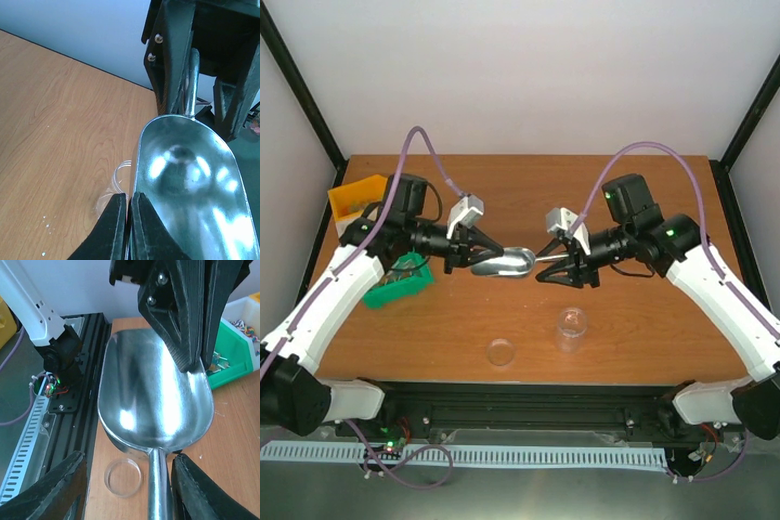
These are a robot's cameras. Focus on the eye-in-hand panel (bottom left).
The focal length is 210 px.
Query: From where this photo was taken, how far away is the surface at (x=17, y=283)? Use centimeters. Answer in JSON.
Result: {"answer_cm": 34.1}
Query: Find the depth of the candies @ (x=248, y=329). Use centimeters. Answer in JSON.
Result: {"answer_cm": 55.3}
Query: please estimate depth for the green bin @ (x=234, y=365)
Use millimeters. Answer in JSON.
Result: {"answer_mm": 453}
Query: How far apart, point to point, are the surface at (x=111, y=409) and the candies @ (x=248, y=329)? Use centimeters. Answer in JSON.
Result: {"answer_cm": 56.2}
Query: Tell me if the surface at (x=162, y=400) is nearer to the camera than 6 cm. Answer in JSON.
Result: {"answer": false}
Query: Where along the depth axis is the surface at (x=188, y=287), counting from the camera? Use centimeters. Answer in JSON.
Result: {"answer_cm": 12.0}
